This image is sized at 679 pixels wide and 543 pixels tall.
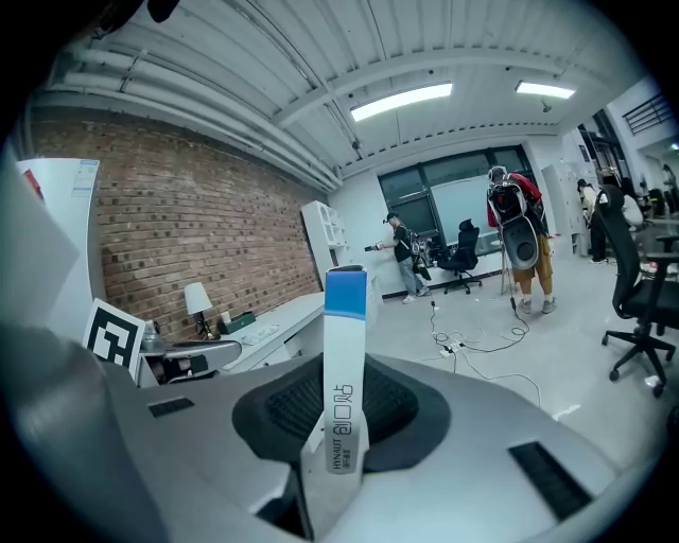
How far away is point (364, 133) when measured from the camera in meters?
2.35

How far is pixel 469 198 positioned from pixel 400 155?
1801 mm

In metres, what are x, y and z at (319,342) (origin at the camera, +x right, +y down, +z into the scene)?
(-0.221, 0.700, 1.511)

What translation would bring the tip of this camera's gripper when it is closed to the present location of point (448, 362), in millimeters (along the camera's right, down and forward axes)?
(922, 730, 1024)

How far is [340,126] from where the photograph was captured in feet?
6.80

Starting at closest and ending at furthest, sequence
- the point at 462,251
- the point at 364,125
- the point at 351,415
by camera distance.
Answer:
the point at 351,415, the point at 364,125, the point at 462,251

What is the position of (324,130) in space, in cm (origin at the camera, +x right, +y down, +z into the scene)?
(-29.2, -227.9, 210.2)

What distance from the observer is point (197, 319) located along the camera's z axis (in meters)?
0.90

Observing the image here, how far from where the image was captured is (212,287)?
1.07 metres

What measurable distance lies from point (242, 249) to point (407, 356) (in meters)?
1.93

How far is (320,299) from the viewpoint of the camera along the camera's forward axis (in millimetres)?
1488

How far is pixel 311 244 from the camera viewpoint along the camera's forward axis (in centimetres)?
246.7

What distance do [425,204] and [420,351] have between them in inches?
125.52

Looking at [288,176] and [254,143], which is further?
[288,176]

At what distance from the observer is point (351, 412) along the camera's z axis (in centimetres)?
8.1

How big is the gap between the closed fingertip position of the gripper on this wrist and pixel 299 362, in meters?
0.03

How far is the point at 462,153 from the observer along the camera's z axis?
2.70 meters

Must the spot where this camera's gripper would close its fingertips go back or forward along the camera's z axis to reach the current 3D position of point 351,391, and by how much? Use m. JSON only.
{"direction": "back", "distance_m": 0.023}

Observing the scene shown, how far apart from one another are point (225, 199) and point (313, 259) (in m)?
1.54

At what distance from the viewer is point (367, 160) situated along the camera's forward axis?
3.16 meters

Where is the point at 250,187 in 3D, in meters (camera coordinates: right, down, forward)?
(-1.071, -0.993, 1.612)

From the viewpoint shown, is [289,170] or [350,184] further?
[350,184]

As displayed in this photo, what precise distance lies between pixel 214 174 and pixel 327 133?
194.6 cm

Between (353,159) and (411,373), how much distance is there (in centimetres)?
402.5

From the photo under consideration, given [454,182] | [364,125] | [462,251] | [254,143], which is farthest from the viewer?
[454,182]

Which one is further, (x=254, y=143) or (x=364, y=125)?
(x=364, y=125)

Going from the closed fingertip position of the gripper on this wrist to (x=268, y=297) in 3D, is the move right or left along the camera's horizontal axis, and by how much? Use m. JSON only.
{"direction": "left", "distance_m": 0.766}
